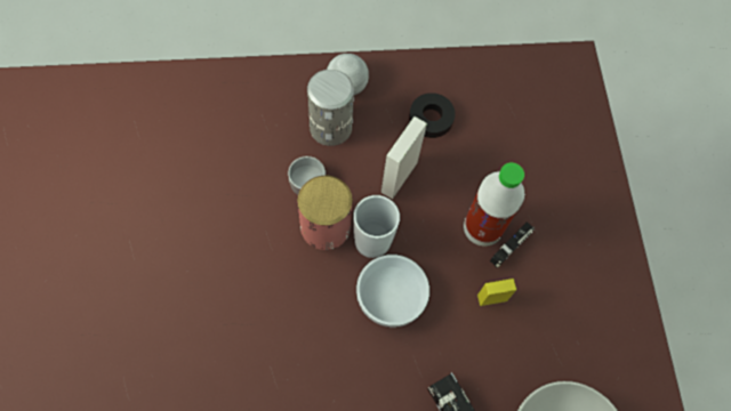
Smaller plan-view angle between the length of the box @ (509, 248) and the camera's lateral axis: 45°
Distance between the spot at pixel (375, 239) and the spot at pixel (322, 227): 7.3 cm
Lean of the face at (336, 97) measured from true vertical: 89°
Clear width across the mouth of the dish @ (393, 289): 9.5 cm
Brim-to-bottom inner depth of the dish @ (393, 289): 2.8 cm
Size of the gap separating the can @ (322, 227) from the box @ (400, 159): 6.5 cm
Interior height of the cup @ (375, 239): 9.1 cm
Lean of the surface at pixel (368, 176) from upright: 90°
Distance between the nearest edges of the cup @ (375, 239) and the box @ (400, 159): 4.4 cm
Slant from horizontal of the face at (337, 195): 0°
